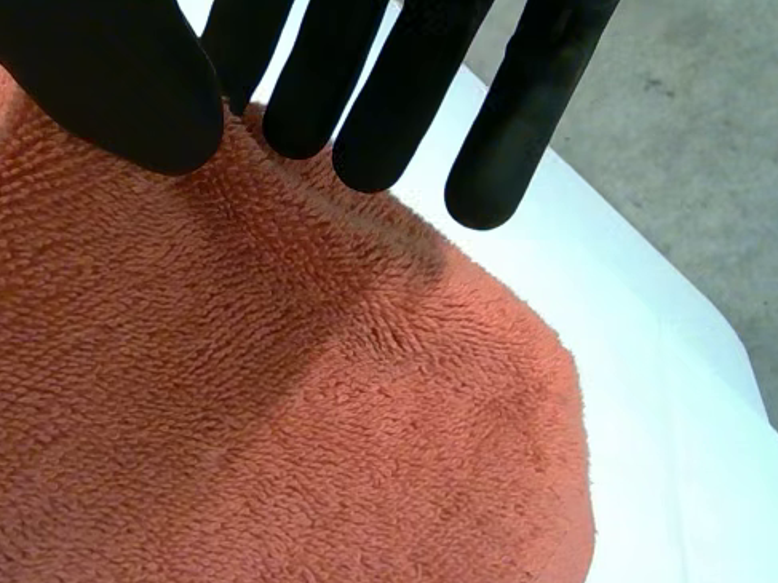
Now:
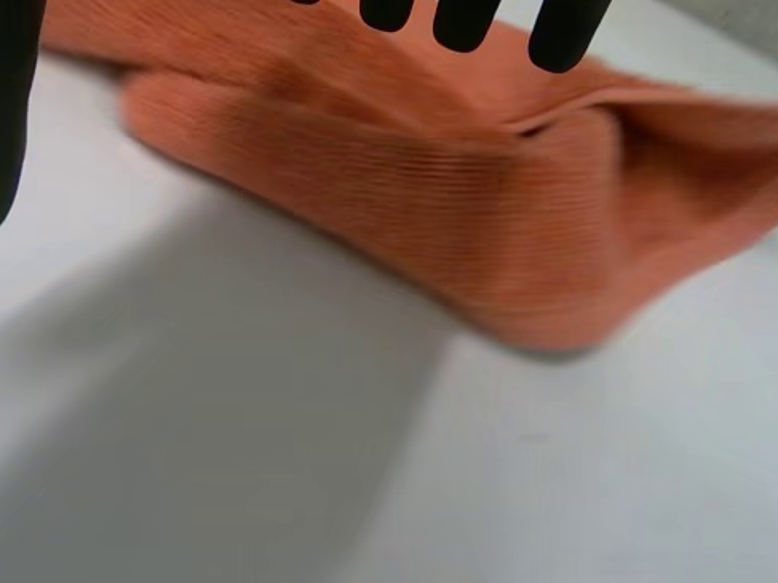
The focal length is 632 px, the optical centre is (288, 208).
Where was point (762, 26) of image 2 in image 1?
[584, 164]
